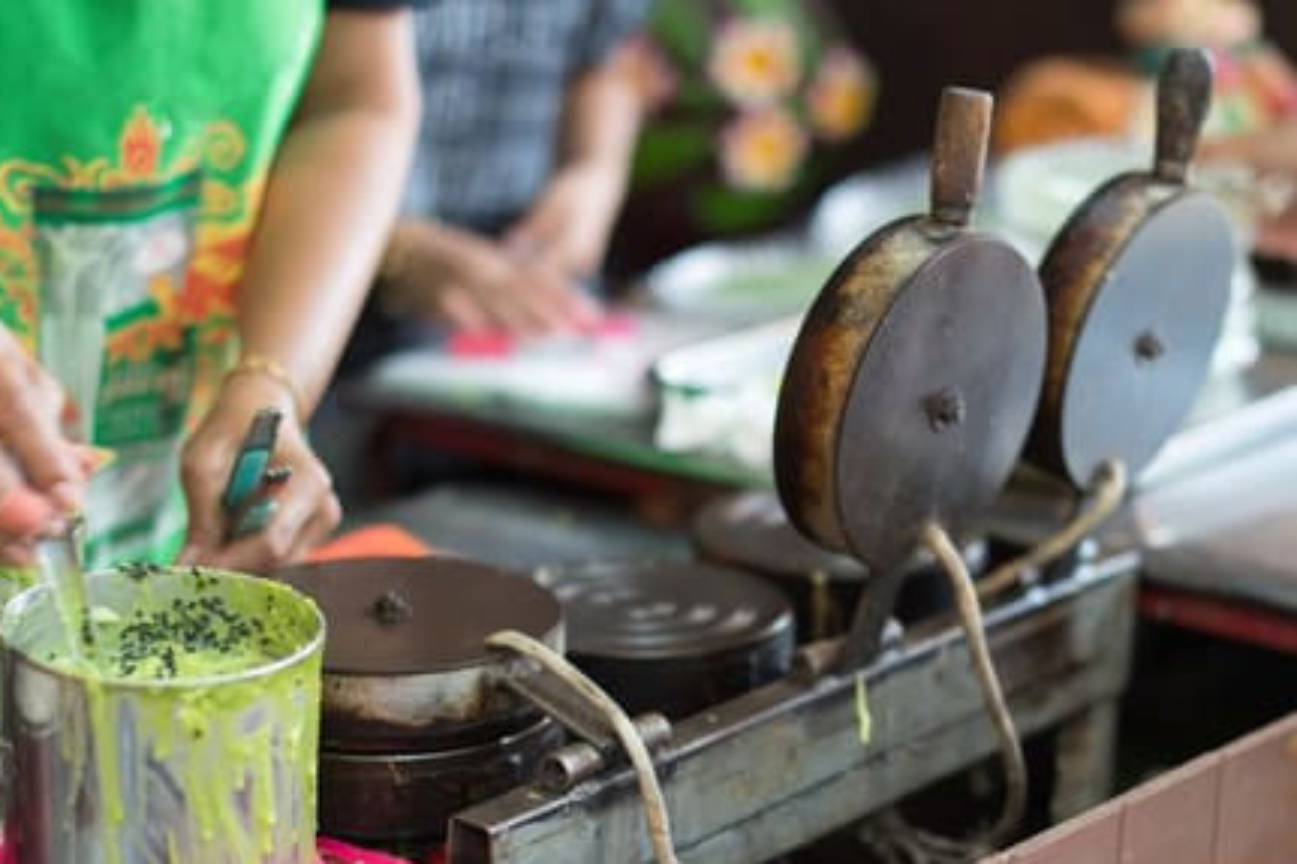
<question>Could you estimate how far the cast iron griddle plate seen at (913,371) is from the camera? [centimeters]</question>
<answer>157</answer>
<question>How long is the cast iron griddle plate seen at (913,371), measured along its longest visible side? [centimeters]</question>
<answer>23</answer>
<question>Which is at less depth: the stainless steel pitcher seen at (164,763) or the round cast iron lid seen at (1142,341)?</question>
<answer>stainless steel pitcher</answer>
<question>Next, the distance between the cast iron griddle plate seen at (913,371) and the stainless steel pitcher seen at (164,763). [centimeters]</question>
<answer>44</answer>
